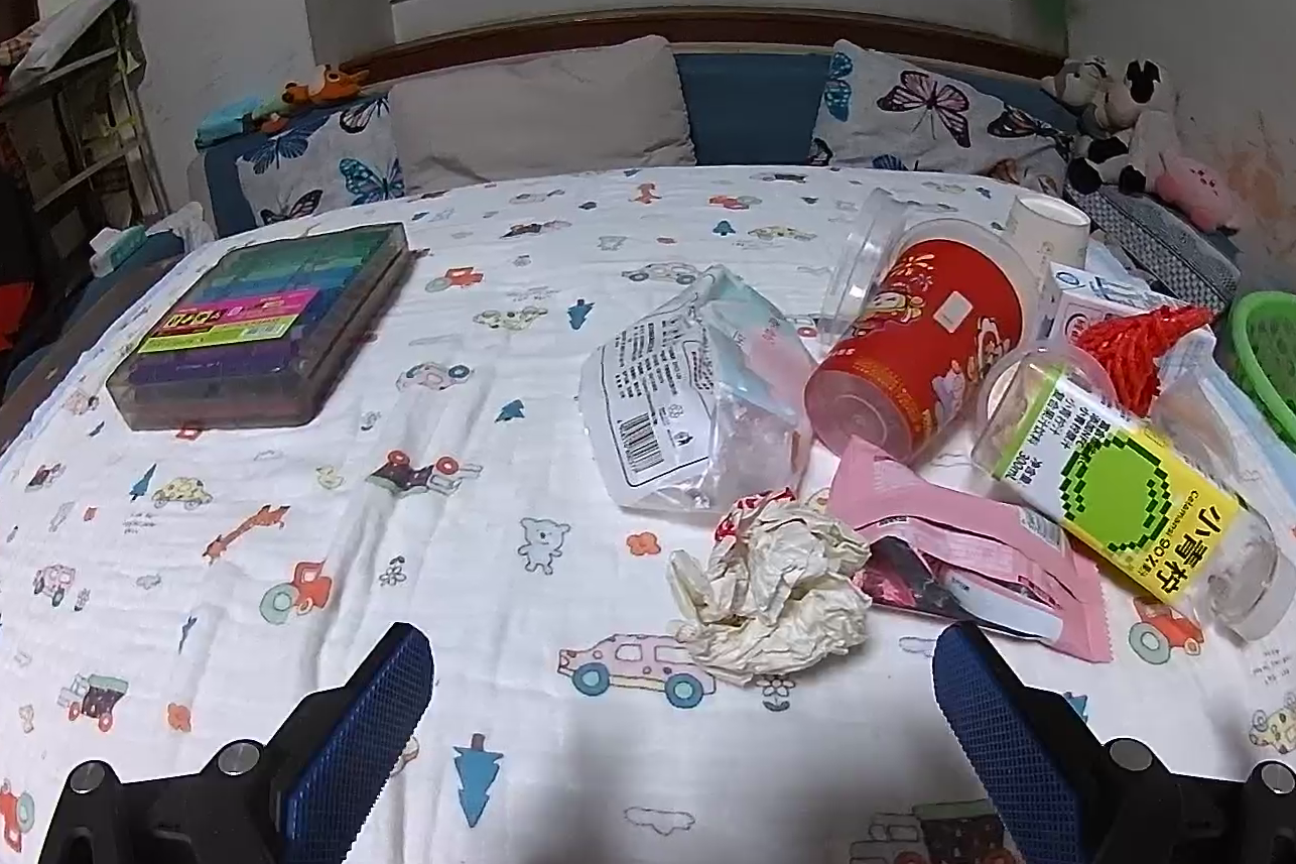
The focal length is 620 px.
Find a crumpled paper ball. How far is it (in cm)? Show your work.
Pixel: (771, 590)
Opposite edges: (675, 600), (855, 577)
Apparent span = sqrt((855 - 675)^2 + (600 - 577)^2) = 181 px
Real span ≈ 5.6 cm
Depth = focal length * real span / apparent span = 620 * 5.6 / 181 = 19.2 cm
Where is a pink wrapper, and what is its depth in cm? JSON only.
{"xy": [973, 544], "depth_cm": 19.5}
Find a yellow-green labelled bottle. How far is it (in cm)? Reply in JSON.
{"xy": [1134, 494], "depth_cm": 19.1}
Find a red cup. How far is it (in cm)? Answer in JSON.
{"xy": [917, 353], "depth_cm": 24.0}
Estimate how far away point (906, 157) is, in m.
1.10
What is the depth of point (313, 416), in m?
0.32
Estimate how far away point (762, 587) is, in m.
0.18
